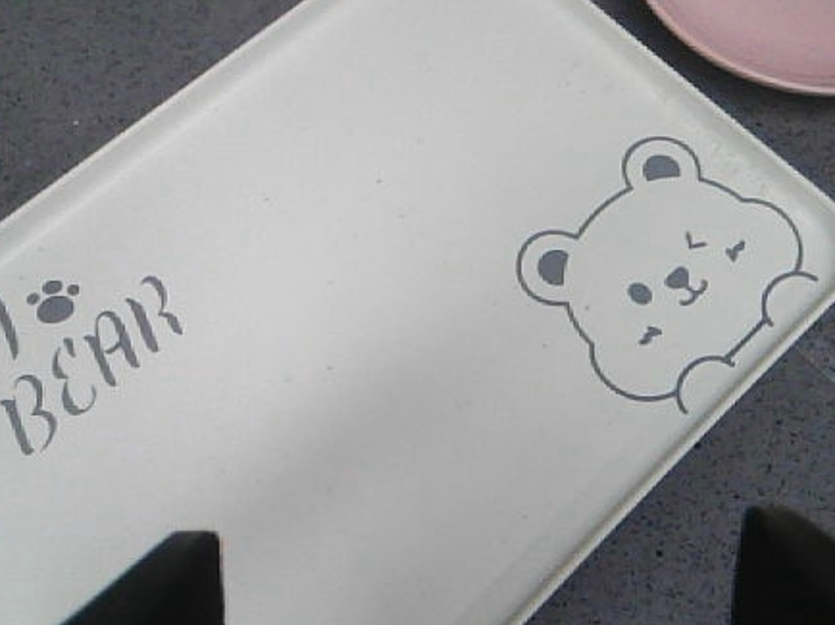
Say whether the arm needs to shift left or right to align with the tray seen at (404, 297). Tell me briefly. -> Going by the photo, left.
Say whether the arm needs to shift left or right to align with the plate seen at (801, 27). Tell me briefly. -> Going by the photo, right.
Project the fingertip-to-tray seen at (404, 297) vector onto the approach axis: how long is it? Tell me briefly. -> 28.6 centimeters along the approach axis.
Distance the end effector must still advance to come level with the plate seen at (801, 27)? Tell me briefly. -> 37.6 centimeters ahead.
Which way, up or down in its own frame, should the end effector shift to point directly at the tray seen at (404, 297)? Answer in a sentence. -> It's down in the gripper's frame.
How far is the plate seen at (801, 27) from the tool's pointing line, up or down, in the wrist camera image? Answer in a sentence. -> The plate seen at (801, 27) is 4.3 centimeters up.
